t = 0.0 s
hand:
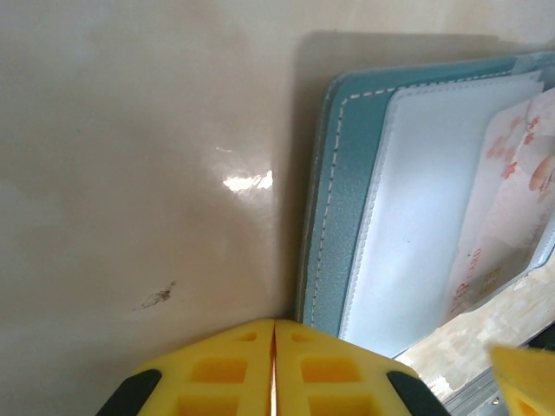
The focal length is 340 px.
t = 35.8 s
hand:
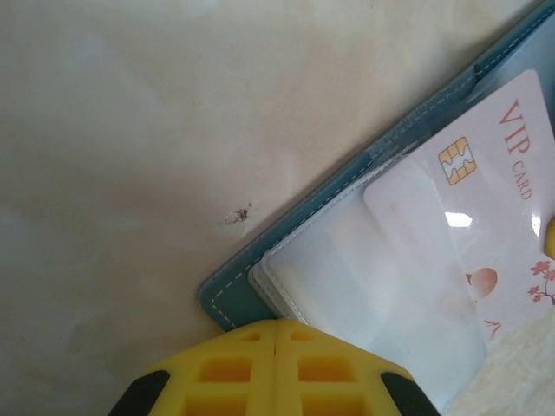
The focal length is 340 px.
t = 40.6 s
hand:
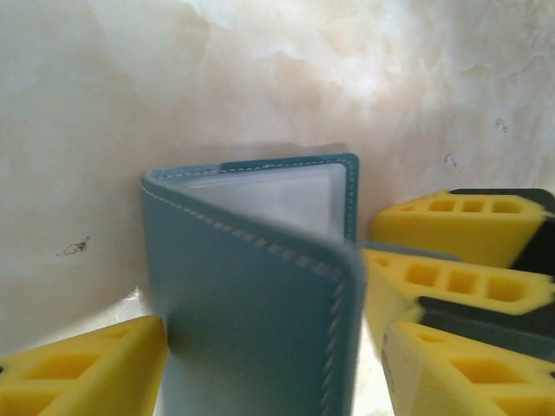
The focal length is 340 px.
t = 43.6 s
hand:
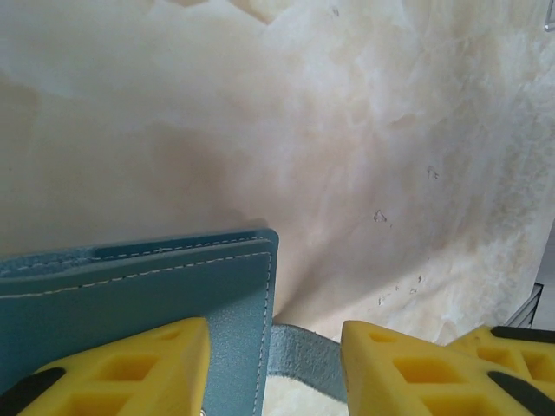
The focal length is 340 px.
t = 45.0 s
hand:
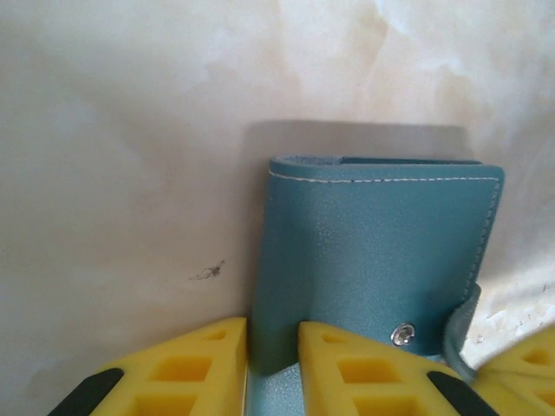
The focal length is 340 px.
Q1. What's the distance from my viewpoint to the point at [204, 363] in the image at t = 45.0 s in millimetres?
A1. 71 millimetres.

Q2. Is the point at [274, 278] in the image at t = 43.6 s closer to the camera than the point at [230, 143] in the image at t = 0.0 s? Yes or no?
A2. No.

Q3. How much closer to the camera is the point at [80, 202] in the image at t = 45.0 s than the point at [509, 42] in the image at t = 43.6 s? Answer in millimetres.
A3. 156 millimetres.

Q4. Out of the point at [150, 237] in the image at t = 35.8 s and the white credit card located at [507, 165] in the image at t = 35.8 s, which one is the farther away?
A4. The white credit card located at [507, 165] in the image at t = 35.8 s.

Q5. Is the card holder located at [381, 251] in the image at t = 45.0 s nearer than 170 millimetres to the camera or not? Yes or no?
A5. Yes.

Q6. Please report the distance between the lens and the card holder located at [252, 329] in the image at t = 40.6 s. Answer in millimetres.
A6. 68 millimetres.

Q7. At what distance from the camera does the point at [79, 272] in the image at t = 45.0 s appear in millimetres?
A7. 69 millimetres.

